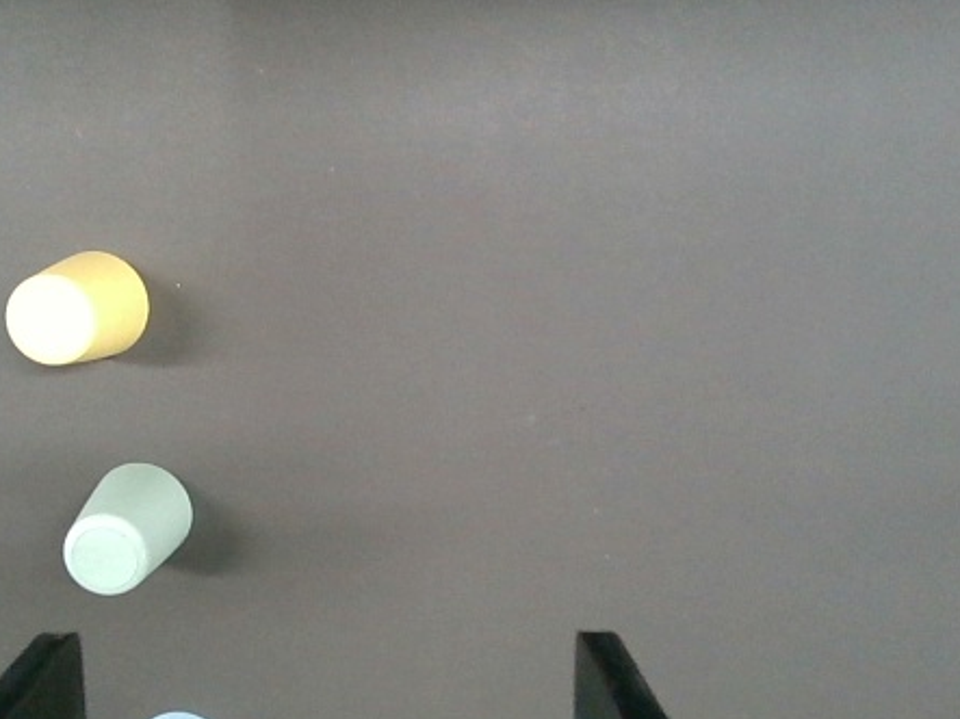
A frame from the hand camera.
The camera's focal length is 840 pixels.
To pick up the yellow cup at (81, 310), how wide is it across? Approximately 67mm.
